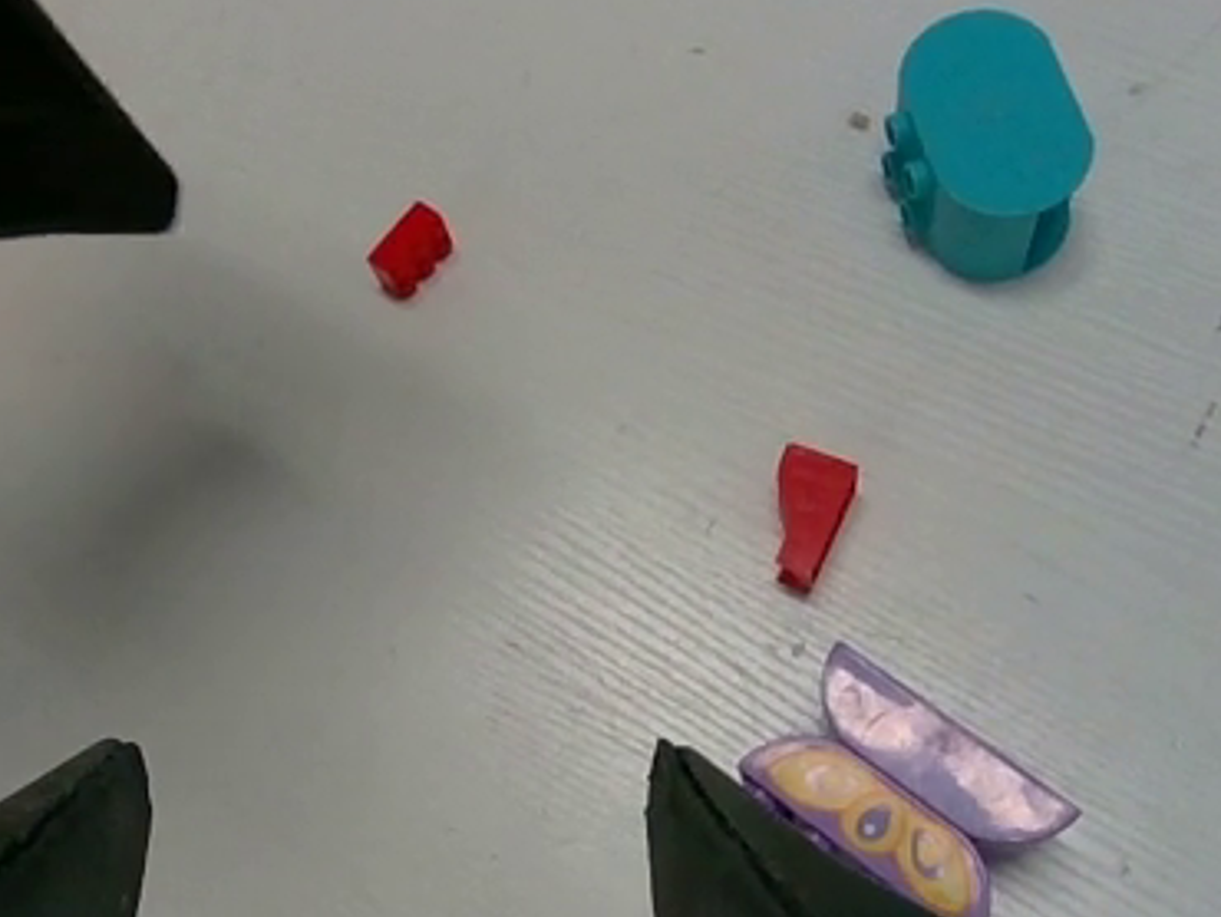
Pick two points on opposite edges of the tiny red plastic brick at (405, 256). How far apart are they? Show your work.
Actual size ≈ 2.7 cm
Edge pixels: (379, 283), (444, 218)
Size in pixels = √((444 - 379)² + (283 - 218)²) = 92 px
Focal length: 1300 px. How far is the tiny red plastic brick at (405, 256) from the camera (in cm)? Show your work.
Distance from the camera = focal length · actual size / size in pixels = 1300 · 2.7 / 92 = 38.2 cm
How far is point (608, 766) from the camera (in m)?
0.336
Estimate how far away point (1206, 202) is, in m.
0.338
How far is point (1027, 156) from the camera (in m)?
0.320
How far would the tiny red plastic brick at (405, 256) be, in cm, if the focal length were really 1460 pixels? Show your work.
Distance from the camera = focal length · actual size / size in pixels = 1460 · 2.7 / 92 = 42.8 cm
